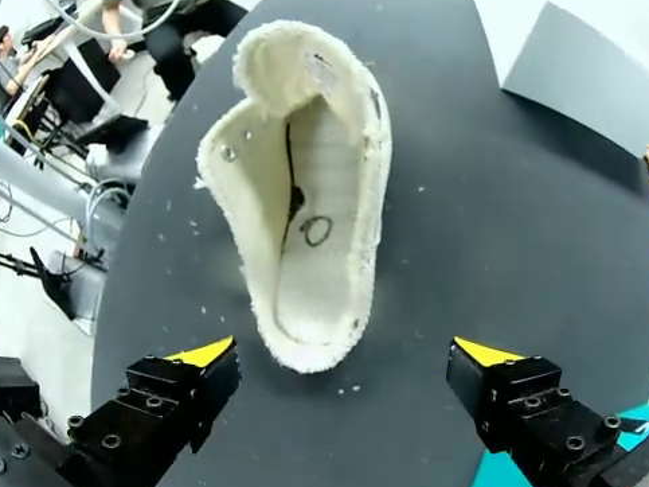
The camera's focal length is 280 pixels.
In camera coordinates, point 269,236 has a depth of 19.0 cm.
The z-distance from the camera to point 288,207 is 22.0 cm.
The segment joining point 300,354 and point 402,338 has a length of 7.9 cm.
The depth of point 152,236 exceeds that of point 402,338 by 4.0 cm.
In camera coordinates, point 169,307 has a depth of 21.8 cm.
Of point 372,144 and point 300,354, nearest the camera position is point 372,144.
